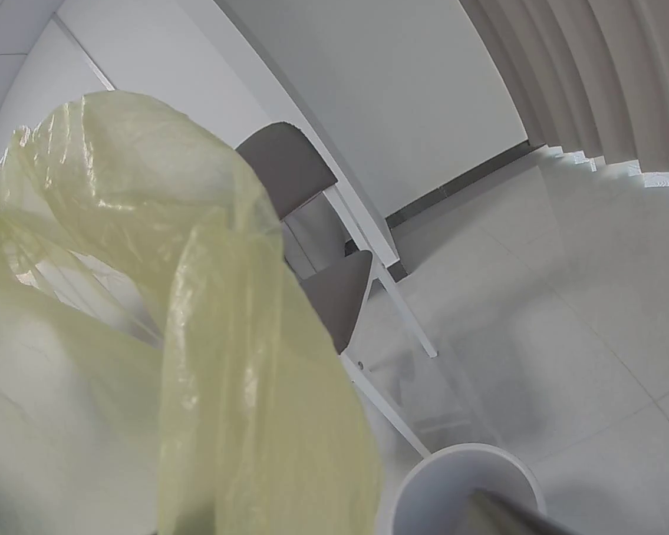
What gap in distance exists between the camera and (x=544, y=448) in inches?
18.50

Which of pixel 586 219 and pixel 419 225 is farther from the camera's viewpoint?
pixel 419 225

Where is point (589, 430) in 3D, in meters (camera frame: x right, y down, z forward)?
(0.524, 0.304, 0.438)

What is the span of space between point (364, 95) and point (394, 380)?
167.6cm

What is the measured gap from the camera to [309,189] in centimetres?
71.6

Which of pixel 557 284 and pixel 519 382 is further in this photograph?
pixel 557 284

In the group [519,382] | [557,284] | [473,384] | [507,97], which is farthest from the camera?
[507,97]

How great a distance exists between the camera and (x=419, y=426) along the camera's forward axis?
717mm

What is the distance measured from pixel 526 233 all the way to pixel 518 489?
1.084 m

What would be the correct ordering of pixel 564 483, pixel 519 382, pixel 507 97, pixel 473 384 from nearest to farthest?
pixel 564 483, pixel 519 382, pixel 473 384, pixel 507 97

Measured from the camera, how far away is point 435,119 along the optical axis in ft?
5.997

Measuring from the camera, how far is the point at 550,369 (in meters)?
0.614

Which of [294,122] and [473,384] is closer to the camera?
[473,384]

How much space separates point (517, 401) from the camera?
60.2cm

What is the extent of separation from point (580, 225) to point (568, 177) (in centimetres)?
51.4

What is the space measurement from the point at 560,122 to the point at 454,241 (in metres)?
0.938

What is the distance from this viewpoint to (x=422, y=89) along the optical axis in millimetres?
1771

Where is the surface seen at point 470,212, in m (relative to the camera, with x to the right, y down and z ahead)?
(0.738, -0.322, 1.612)

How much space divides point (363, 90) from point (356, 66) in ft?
0.514

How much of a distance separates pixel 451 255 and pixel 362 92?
1168mm

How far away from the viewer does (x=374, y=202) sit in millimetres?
2062

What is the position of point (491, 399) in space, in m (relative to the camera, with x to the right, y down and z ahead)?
(0.395, 0.315, 0.654)

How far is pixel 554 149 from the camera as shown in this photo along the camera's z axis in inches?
66.53
